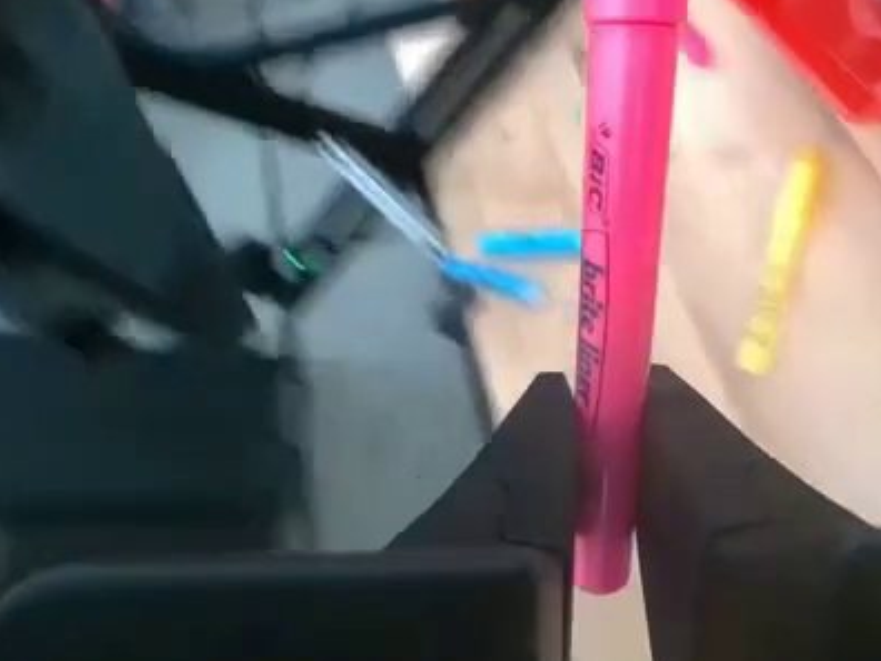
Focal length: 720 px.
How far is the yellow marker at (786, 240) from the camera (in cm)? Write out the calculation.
Physical span ~ 13.7 cm
Edges: (751, 373), (811, 147)
Apparent span = sqrt((811 - 751)**2 + (373 - 147)**2) = 234 px
Distance = focal length * physical span / apparent span = 720 * 13.7 / 234 = 42.2 cm
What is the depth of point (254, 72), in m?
0.582
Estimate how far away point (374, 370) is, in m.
2.272
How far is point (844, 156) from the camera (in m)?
0.407
